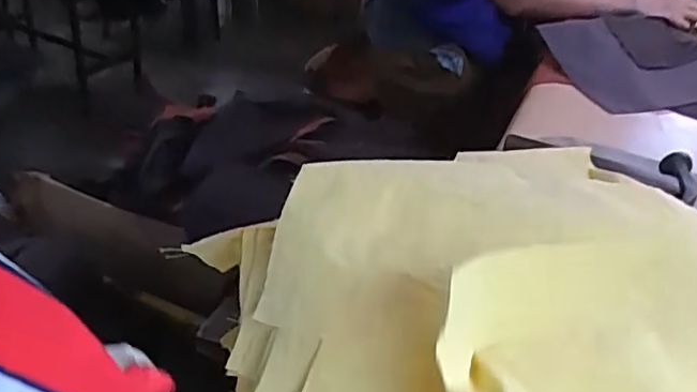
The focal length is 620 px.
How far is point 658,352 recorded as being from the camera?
326mm

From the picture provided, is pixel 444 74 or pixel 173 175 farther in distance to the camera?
pixel 444 74

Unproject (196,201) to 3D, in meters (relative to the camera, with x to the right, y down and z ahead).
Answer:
(-0.260, 0.011, 1.064)

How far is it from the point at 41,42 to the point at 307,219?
8.206 ft

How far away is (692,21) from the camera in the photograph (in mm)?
1100

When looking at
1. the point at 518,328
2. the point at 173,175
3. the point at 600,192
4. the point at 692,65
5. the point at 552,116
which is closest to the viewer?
the point at 518,328

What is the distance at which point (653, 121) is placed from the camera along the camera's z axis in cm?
80.6

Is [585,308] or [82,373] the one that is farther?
[585,308]

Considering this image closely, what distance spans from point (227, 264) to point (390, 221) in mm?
160

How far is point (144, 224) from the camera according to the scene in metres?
1.140

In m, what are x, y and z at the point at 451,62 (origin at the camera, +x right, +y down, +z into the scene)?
(0.214, -0.277, 1.295)

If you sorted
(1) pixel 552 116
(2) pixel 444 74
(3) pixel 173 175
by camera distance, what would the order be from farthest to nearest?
1. (2) pixel 444 74
2. (3) pixel 173 175
3. (1) pixel 552 116

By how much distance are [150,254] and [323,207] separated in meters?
0.832

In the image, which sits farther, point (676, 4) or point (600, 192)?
point (676, 4)

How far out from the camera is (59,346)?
228 mm

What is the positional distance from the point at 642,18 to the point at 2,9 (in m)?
2.453

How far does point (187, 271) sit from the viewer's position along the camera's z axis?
111.0 cm

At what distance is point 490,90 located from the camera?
1.278 m

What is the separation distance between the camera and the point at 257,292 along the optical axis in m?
0.377

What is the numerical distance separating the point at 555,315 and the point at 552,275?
0.070ft

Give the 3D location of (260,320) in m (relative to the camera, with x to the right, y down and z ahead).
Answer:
(-0.052, 0.074, 0.366)

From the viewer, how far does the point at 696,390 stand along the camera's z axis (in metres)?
0.317

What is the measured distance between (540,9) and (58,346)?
112.3 centimetres
